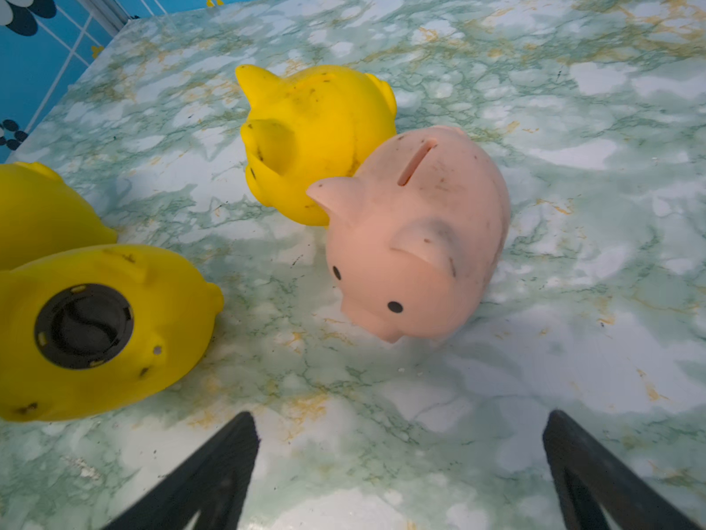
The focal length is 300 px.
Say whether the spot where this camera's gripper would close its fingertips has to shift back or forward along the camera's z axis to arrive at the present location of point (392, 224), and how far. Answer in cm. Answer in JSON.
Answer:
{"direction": "forward", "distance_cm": 3.6}

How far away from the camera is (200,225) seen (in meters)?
0.322

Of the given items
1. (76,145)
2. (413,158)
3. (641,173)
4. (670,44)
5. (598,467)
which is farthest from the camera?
(76,145)

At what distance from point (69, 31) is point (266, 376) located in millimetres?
721

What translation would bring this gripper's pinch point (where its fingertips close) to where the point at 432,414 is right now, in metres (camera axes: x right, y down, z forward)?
(0.037, 0.039, 0.088)

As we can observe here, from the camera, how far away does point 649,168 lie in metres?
0.197

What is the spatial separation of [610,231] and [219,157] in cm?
38.9

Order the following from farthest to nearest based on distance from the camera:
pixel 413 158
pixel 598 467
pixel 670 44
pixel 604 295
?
1. pixel 670 44
2. pixel 604 295
3. pixel 413 158
4. pixel 598 467

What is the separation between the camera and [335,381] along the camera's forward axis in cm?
21.3

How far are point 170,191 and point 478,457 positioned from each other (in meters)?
0.385

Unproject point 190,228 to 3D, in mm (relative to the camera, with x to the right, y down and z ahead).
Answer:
(-162, -35, 325)

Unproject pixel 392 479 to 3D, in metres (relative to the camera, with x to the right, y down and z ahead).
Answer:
(0.025, 0.119, 0.178)

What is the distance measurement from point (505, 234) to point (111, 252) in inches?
8.90

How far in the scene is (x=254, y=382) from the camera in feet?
0.763

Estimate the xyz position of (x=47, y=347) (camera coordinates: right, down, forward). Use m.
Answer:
(-0.154, 0.039, 0.175)

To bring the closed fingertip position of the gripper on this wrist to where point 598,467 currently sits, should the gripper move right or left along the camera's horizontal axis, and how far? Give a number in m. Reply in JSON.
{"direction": "right", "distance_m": 0.042}

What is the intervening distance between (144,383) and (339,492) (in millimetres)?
134

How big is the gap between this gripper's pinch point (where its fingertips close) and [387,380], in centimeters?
10.9

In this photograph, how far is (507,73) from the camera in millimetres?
280

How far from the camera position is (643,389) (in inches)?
5.93

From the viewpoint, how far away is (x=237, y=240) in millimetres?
298

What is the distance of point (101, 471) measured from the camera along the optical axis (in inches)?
9.63

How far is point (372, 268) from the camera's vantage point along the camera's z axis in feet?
0.453

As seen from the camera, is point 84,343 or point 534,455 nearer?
point 534,455

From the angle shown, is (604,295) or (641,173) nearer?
(604,295)

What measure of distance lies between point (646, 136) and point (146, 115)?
584 mm
